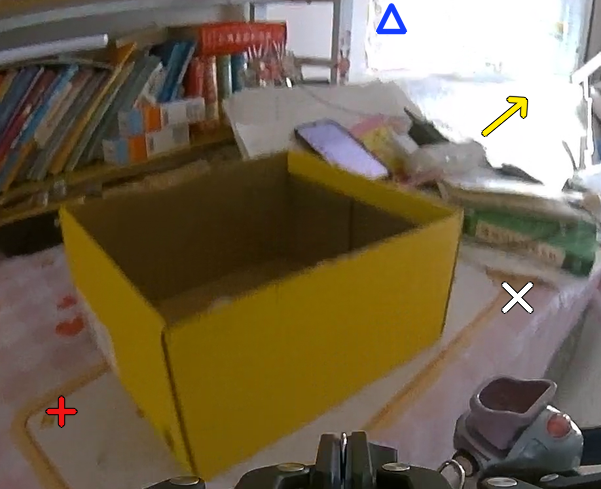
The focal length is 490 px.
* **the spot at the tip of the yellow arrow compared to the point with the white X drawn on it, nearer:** the point with the white X drawn on it
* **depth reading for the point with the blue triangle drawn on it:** 1466 millimeters
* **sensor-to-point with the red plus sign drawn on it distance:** 320 millimeters
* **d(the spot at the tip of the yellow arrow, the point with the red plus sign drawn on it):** 2190 millimeters
